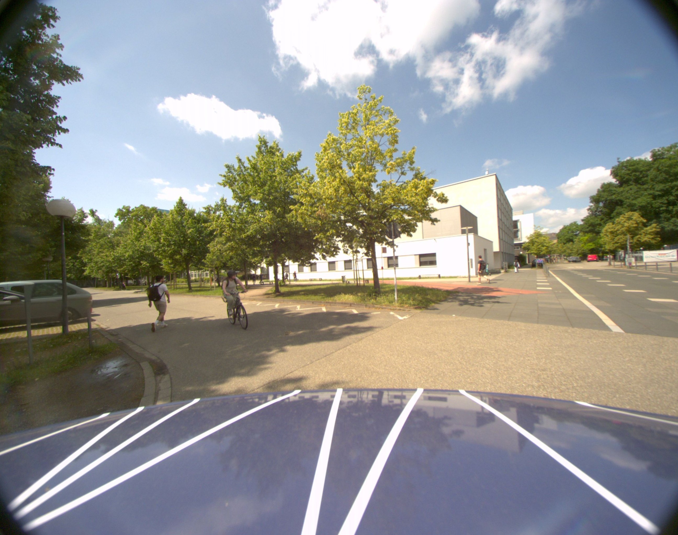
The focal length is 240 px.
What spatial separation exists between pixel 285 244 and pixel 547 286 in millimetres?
15596

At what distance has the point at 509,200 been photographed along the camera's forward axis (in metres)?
56.6

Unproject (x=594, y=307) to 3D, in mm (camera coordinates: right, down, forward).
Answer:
(8154, 1204, 7632)

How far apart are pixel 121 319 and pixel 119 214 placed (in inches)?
2056

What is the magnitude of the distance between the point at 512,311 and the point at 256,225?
12.3 meters

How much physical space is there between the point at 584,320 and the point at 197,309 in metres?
15.0

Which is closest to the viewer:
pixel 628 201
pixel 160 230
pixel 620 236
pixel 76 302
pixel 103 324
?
pixel 76 302

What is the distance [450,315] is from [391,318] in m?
1.78

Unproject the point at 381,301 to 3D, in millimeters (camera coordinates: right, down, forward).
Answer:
(1557, 1192, 8932)

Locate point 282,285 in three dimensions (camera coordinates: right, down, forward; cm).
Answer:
(-567, 150, 2329)

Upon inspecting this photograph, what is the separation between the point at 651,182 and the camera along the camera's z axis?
41638mm

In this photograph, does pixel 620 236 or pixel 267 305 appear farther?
pixel 620 236

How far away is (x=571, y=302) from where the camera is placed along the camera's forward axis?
27.9 ft

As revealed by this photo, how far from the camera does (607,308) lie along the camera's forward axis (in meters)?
7.41

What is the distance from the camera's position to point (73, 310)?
484 cm

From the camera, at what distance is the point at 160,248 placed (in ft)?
68.2

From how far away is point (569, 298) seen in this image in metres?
9.41

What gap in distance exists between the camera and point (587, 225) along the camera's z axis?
5161 cm

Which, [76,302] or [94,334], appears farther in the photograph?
[94,334]

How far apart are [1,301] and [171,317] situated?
16.5 feet

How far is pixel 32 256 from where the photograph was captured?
16.0m

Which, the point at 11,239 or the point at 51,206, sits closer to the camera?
the point at 51,206

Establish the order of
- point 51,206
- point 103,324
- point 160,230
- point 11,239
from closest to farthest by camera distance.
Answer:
point 51,206 → point 103,324 → point 11,239 → point 160,230
